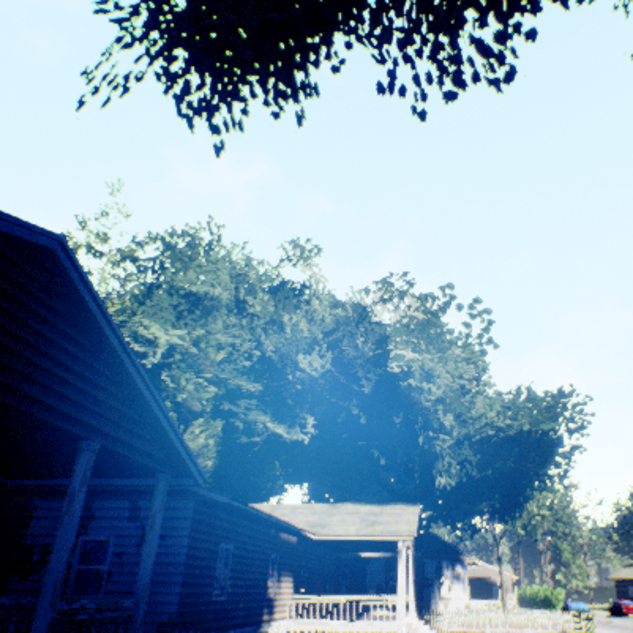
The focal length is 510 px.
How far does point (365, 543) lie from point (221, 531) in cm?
1209

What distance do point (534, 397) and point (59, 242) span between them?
25612 millimetres

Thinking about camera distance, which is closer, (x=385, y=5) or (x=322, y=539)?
(x=385, y=5)

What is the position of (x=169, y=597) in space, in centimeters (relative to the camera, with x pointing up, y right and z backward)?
(-728, -370, -1293)

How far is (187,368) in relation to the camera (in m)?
31.0

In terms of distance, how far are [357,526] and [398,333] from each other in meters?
12.1

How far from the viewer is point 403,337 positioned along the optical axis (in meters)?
30.8

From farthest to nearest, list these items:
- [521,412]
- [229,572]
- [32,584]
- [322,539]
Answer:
[521,412], [322,539], [229,572], [32,584]

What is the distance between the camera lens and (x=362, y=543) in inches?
986

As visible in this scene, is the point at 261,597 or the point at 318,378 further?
the point at 318,378

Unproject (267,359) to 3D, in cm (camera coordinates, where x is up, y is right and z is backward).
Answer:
(-328, -326, -3670)

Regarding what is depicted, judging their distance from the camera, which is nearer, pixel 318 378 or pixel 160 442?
pixel 160 442

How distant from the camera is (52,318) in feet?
27.1

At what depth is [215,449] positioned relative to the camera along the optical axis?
28744 mm

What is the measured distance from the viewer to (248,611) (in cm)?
1705

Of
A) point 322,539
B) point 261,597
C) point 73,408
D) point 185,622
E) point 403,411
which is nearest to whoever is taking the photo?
point 73,408

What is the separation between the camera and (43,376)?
795cm

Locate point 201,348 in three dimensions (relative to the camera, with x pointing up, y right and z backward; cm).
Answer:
(-215, -675, -3186)

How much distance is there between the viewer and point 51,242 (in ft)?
25.0

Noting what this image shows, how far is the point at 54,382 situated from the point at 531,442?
92.0 feet

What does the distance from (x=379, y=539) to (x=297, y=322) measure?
13647 mm

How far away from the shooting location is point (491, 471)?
28973 mm

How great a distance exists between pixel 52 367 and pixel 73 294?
113 centimetres
